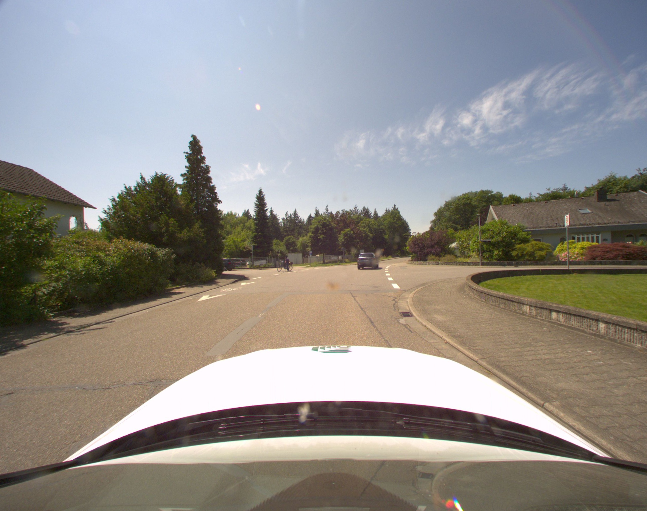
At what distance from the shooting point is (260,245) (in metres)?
41.5

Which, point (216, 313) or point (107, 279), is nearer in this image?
point (216, 313)

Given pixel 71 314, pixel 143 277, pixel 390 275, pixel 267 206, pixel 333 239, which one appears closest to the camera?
pixel 71 314

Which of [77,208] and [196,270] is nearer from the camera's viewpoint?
[196,270]

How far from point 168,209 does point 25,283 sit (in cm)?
1113

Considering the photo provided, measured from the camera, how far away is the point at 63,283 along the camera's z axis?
23.9 feet

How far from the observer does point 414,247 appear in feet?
108

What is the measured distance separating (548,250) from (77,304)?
1256 inches

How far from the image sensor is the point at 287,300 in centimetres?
830

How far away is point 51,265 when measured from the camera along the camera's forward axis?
24.4 ft

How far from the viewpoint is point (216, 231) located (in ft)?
66.6

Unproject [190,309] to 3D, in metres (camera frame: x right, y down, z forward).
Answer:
(-4.26, 1.71, 7.52)

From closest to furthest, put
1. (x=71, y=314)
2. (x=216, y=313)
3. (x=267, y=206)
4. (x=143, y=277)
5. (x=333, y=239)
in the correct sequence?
(x=216, y=313)
(x=71, y=314)
(x=143, y=277)
(x=267, y=206)
(x=333, y=239)

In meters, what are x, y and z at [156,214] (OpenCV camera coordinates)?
(-11.00, -2.49, 15.53)

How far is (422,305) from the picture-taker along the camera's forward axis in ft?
23.1

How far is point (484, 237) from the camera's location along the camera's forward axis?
83.7ft

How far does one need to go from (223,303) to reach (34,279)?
4634 millimetres

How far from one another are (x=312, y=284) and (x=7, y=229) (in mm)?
9690

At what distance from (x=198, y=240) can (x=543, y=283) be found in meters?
18.1

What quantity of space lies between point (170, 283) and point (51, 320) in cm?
524

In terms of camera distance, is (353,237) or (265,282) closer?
(265,282)

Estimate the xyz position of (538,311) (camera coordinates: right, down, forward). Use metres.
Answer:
(4.32, 1.17, 4.96)

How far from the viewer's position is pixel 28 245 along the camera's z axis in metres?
5.94
